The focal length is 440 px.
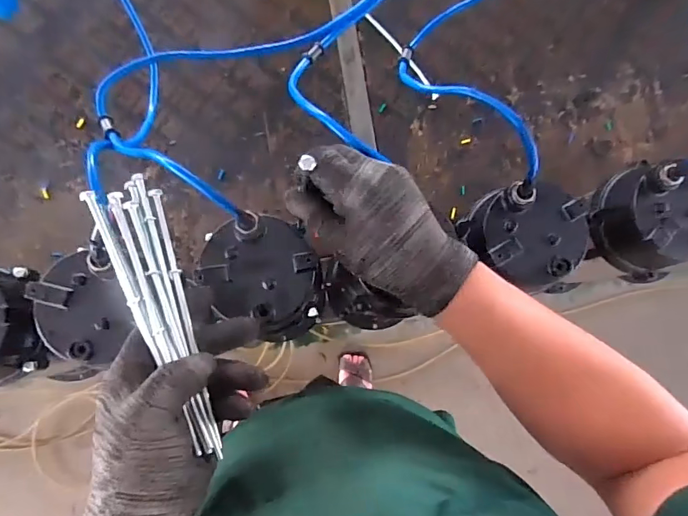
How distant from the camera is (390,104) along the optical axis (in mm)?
736

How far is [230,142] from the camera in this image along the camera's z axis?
71.2cm

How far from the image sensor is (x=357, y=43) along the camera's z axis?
0.740 m

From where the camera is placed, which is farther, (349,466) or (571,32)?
(571,32)

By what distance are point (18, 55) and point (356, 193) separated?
641mm

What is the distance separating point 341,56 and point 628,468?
2.195ft

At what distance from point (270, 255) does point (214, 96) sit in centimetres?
39.5

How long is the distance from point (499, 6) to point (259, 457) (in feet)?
2.554

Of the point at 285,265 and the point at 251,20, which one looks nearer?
the point at 285,265

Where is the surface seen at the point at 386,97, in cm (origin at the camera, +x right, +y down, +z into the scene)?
(6.8, -25.1, 73.8)

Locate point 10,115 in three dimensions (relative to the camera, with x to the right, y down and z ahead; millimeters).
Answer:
(-485, -202, 677)

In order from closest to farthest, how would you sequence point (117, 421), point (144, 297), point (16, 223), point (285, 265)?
point (117, 421), point (144, 297), point (285, 265), point (16, 223)

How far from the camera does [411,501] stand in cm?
27.8

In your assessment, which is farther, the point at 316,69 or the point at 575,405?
the point at 316,69

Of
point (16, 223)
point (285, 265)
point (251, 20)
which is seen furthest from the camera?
point (251, 20)

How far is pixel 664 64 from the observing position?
31.07 inches

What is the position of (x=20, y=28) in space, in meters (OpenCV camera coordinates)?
(-0.464, -0.324, 0.679)

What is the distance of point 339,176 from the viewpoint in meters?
0.326

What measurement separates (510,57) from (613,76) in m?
0.183

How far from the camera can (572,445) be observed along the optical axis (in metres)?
0.344

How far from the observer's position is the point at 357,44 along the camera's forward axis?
0.741 meters

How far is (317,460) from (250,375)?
0.092 metres

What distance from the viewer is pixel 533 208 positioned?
473 millimetres
